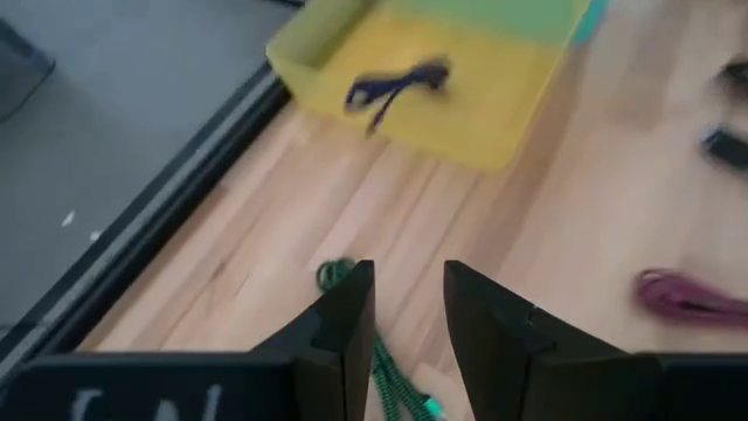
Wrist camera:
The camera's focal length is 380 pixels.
<question>How much left-right adjustment before the fingers are lined up with the yellow bin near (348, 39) (cm)?</question>
<answer>Left 4.5 centimeters</answer>
<question>Tell me whether the yellow bin is above or below the gripper axis in the wrist view, and how far. [cm]</question>
<answer>Up 9.8 centimeters</answer>
